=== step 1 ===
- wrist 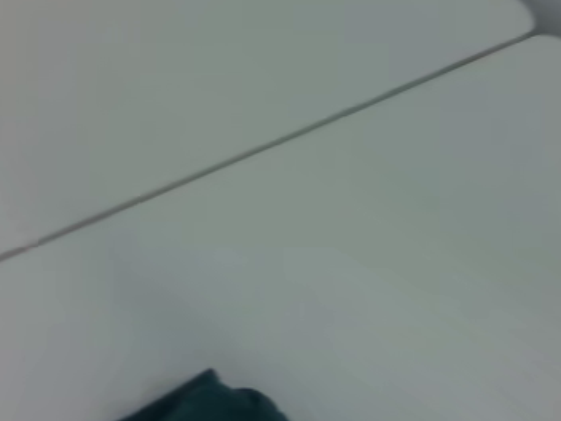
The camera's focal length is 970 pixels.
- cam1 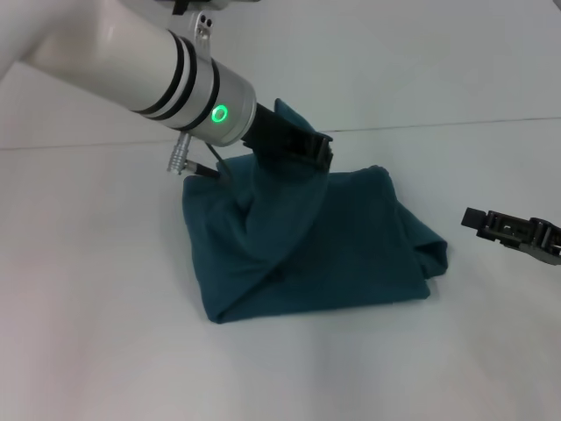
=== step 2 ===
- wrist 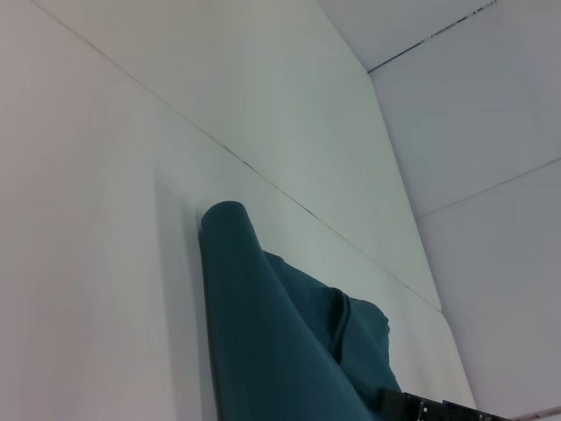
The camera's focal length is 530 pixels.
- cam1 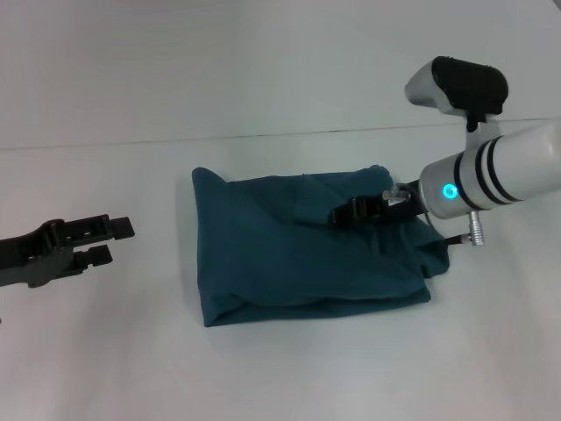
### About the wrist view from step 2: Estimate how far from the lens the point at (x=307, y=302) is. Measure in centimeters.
45.3

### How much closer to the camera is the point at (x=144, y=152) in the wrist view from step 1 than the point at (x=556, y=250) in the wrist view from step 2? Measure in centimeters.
36.3

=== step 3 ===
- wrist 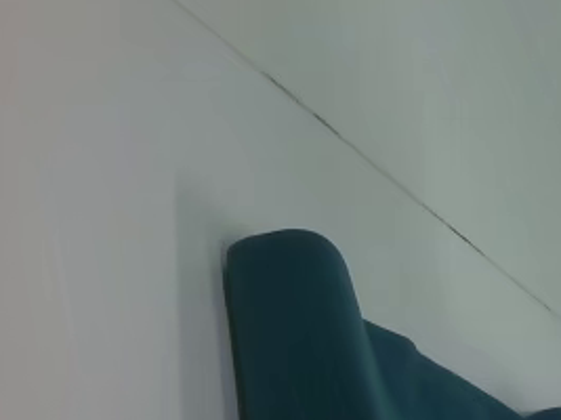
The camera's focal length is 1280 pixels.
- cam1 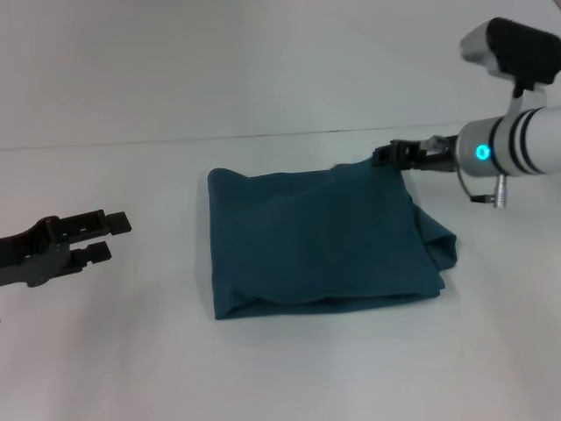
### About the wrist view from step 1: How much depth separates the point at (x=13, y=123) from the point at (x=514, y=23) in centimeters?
21.0

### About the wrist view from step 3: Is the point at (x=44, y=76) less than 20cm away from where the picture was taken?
no

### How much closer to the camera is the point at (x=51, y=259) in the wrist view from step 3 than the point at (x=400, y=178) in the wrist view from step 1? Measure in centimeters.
20.4

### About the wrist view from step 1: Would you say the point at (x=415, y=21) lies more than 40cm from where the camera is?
yes

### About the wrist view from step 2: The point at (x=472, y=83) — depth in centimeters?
103.7

